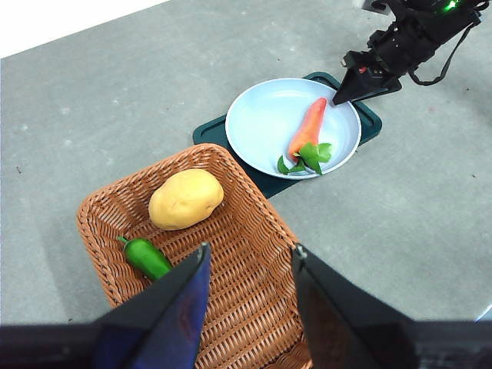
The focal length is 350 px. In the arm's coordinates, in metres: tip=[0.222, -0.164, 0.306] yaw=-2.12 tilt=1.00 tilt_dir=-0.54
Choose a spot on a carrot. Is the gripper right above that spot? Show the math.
Carrot: at (307, 128)
Spot straight below the gripper: below the picture
Offset right in the picture ≈ 0.077 m
Offset up in the picture ≈ 0.319 m
Picture right, in the arm's axes = (cos(yaw), sin(yaw)) = (cos(-2.12), sin(-2.12)) = (-0.522, -0.853)
Picture up, in the arm's axes = (-sin(yaw), cos(yaw)) = (0.853, -0.522)
Move = offset right × picture right + offset up × picture up = 0.077 × (-0.522, -0.853) + 0.319 × (0.853, -0.522) = (0.232, -0.232) m
Target = tip + move = (0.222, -0.164) + (0.232, -0.232) = (0.454, -0.396) m
Distance to move = √(0.232² + (-0.232)²) = 0.328 m
Lined up (within 0.02 m)? 0.328 ≥ 0.02, so no
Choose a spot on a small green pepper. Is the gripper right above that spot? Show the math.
Small green pepper: at (146, 257)
Spot straight below the gripper: below the picture
Offset right in the picture ≈ -0.124 m
Offset up in the picture ≈ 0.121 m
Picture right, in the arm's axes = (cos(yaw), sin(yaw)) = (cos(-2.12), sin(-2.12)) = (-0.522, -0.853)
Picture up, in the arm's axes = (-sin(yaw), cos(yaw)) = (0.853, -0.522)
Move = offset right × picture right + offset up × picture up = -0.124 × (-0.522, -0.853) + 0.121 × (0.853, -0.522) = (0.168, 0.043) m
Target = tip + move = (0.222, -0.164) + (0.168, 0.043) = (0.390, -0.121) m
Distance to move = √(0.168² + 0.043²) = 0.173 m
Lined up (within 0.02 m)? 0.173 ≥ 0.02, so no
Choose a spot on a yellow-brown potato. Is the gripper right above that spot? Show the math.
Yellow-brown potato: at (185, 199)
Spot straight below the gripper: below the picture
Offset right in the picture ≈ -0.081 m
Offset up in the picture ≈ 0.179 m
Picture right, in the arm's axes = (cos(yaw), sin(yaw)) = (cos(-2.12), sin(-2.12)) = (-0.522, -0.853)
Picture up, in the arm's axes = (-sin(yaw), cos(yaw)) = (0.853, -0.522)
Move = offset right × picture right + offset up × picture up = -0.081 × (-0.522, -0.853) + 0.179 × (0.853, -0.522) = (0.195, -0.024) m
Target = tip + move = (0.222, -0.164) + (0.195, -0.024) = (0.417, -0.188) m
Distance to move = √(0.195² + (-0.024)²) = 0.196 m
Lined up (within 0.02 m)? 0.196 ≥ 0.02, so no
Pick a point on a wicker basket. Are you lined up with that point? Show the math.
Wicker basket: at (254, 253)
Spot straight below the gripper: below the picture
Offset right in the picture ≈ -0.002 m
Offset up in the picture ≈ 0.141 m
Picture right, in the arm's axes = (cos(yaw), sin(yaw)) = (cos(-2.12), sin(-2.12)) = (-0.522, -0.853)
Picture up, in the arm's axes = (-sin(yaw), cos(yaw)) = (0.853, -0.522)
Move = offset right × picture right + offset up × picture up = -0.002 × (-0.522, -0.853) + 0.141 × (0.853, -0.522) = (0.121, -0.072) m
Target = tip + move = (0.222, -0.164) + (0.121, -0.072) = (0.343, -0.236) m
Distance to move = √(0.121² + (-0.072)²) = 0.141 m
Lined up (within 0.02 m)? 0.141 ≥ 0.02, so no
